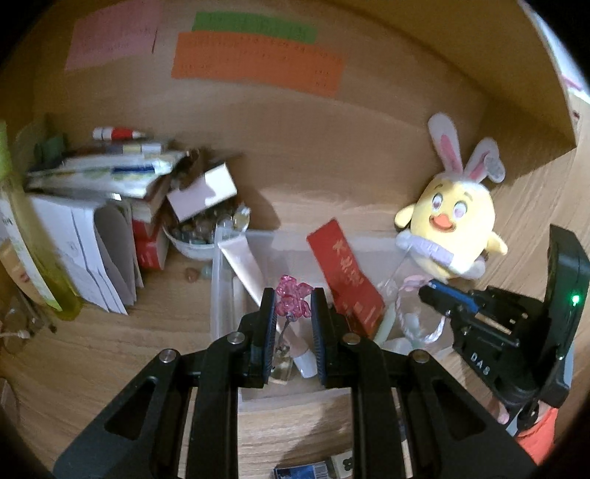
Q1. Please tell me the depth of point (179,124) as seen from the camera. (Unit: m)
A1. 0.231 m

Q2. Give the 3D distance separating point (128,128) and point (358,156). (Unit: m)
A2. 0.330 m

Q3. How do point (286,47) and point (436,264) compare, which is closer to the camera?
A3. point (286,47)

